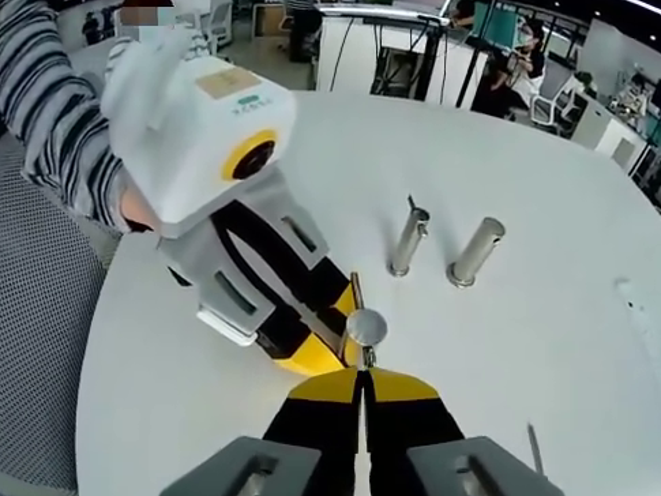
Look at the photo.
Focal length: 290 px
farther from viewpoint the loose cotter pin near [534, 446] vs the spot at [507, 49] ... the spot at [507, 49]
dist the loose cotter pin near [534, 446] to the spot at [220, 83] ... 28.4cm
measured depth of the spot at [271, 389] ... 16.5cm
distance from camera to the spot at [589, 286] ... 23.2cm
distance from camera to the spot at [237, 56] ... 325.0cm
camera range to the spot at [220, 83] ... 8.9cm
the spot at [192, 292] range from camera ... 20.4cm
